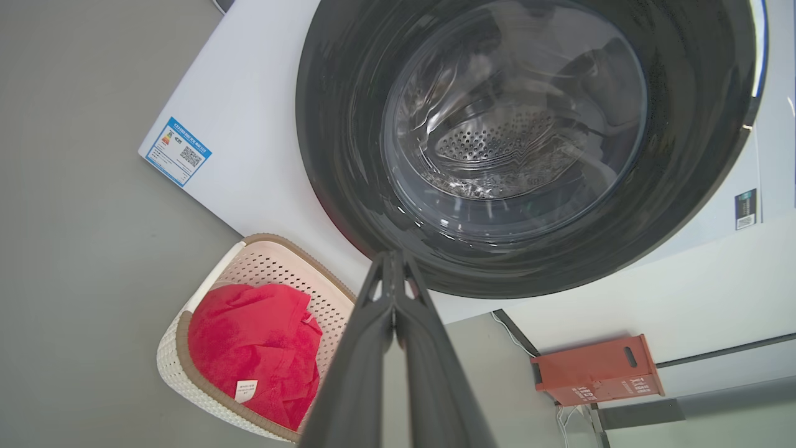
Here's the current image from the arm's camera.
### Which is at a greater distance from the camera, the small white tag at (247, 386) or the red-orange box at (601, 372)?
the red-orange box

### the depth at the red garment at (255, 331)? Give it in inches. Roughly is fine. Don't use digits.
seventeen inches

### Let me check the distance from the small white tag at (247, 386) to the basket at (263, 260). Give it in inches. Roughly is fine. Don't use digits.
seven inches

### Tell me how wide the red-orange box at (601, 372) is. Give it in inches. Roughly is fine. Don't use digits.
ten inches

### Looking at this picture, how long is the red-orange box at (601, 372)? Give it in inches. Roughly is fine. Don't use digits.
nineteen inches

